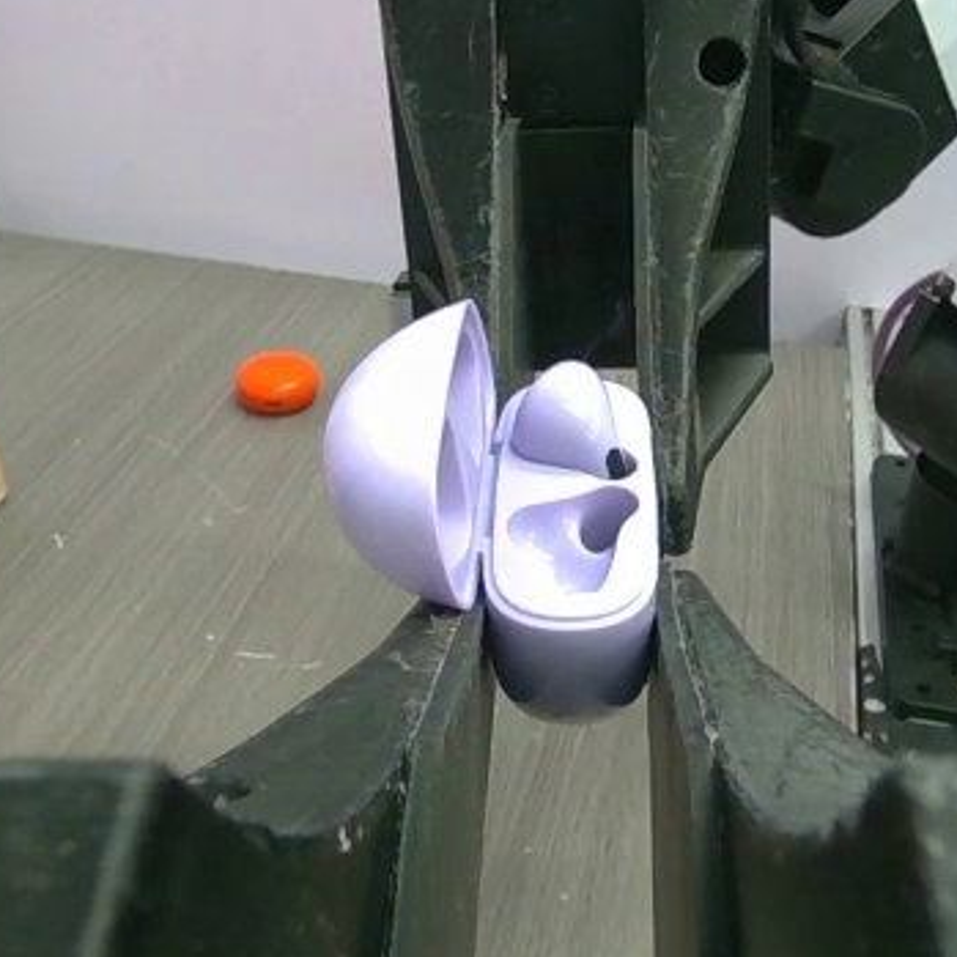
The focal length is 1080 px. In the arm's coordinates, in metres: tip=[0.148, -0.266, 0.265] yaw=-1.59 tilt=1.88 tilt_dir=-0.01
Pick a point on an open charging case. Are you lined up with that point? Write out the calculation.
Open charging case: at (563, 541)
Spot straight below the gripper: (560, 586)
Gap right in the image ≈ 0.000 m
Gap up in the image ≈ -0.013 m, ignoring height (the point only appears above the landing spot because of the viewpoint)
Image right, in the arm's axes = (cos(yaw), sin(yaw)) = (cos(-1.59), sin(-1.59)) = (-0.019, -1.000)
Image up, in the arm's axes = (-sin(yaw), cos(yaw)) = (1.000, -0.019)
Move = gap right · image right + gap up · image up = 0.000 · (-0.019, -1.000) + (-0.013) · (1.000, -0.019) = (-0.013, 0.000) m
Goal = tip + move = (0.148, -0.266) + (-0.013, 0.000) = (0.135, -0.266) m
Length of the move = √((-0.013)² + 0.000²) = 0.013 m
Lined up (within 0.02 m)? 0.013 < 0.02, so yes
